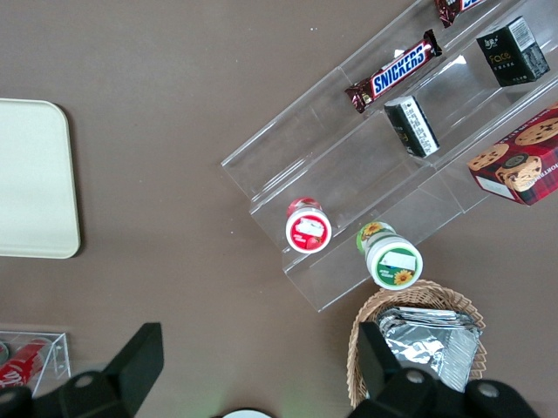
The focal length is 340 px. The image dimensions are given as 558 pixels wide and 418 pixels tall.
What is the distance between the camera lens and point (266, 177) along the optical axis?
1.833 feet

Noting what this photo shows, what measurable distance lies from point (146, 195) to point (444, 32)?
0.535 metres

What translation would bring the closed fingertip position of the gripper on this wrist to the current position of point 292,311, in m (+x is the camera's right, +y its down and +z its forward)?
(0.027, 0.136, 0.468)

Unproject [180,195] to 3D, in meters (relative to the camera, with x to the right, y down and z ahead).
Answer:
(-0.174, -0.024, 0.568)

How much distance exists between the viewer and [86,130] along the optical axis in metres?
0.540

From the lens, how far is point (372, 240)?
37.4 centimetres

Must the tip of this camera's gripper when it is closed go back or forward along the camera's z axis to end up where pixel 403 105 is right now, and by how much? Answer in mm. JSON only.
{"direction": "forward", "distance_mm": 239}

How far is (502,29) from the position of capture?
0.378 m

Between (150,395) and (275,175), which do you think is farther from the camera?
(150,395)

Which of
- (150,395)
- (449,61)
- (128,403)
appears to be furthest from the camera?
(150,395)

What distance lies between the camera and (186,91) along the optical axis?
1.722 feet

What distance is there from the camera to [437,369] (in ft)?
1.945

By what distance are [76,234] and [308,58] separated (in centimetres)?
48.9

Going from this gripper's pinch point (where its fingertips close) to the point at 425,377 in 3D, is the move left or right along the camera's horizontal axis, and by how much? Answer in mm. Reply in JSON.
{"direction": "right", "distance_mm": 50}

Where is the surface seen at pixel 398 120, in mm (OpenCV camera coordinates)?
(141, -110, 412)

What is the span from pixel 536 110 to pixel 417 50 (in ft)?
0.557

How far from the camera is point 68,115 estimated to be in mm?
534

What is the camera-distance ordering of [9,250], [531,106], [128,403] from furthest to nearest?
[9,250] → [531,106] → [128,403]

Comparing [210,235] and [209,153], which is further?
[210,235]

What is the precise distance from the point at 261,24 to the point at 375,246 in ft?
1.217

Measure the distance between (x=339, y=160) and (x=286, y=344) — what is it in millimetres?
377

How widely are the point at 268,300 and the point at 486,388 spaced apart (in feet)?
1.799

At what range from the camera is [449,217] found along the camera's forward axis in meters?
0.424

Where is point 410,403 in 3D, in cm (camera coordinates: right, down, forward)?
(3.2, 4.9, 8.4)

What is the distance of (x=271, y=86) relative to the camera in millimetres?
523

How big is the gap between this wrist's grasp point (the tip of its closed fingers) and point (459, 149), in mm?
352
